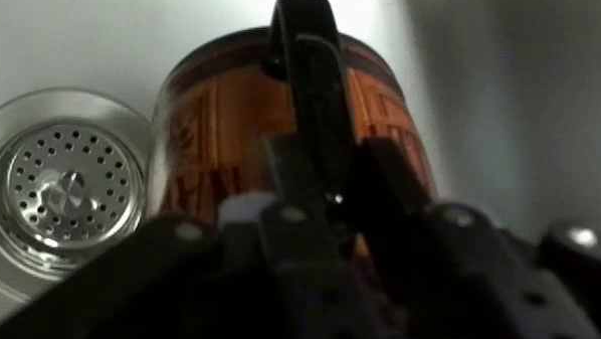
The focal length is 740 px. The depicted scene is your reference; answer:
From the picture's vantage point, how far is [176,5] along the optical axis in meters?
0.347

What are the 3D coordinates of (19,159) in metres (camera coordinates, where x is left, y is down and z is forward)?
(0.138, -0.004, 0.349)

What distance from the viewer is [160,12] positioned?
34.7 centimetres

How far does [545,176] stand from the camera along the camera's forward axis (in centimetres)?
39.5

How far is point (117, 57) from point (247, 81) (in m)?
0.175

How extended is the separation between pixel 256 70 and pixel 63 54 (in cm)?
18.0

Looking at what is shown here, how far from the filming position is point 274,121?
183mm

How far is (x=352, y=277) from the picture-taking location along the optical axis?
0.346ft

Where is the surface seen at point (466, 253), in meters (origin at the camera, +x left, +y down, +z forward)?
(-0.025, 0.013, 0.121)

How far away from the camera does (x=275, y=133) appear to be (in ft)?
0.593

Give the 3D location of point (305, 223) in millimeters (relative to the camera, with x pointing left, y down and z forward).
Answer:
(0, 9, 128)

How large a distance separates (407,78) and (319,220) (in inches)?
10.39

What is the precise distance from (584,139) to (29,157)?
26.8 centimetres

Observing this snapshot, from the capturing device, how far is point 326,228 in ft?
0.418

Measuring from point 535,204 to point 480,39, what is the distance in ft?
0.295

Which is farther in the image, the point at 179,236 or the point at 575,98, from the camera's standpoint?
the point at 575,98

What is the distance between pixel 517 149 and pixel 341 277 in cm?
30.7

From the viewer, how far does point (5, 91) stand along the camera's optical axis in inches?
13.29

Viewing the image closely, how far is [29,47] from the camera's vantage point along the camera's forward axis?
335 mm
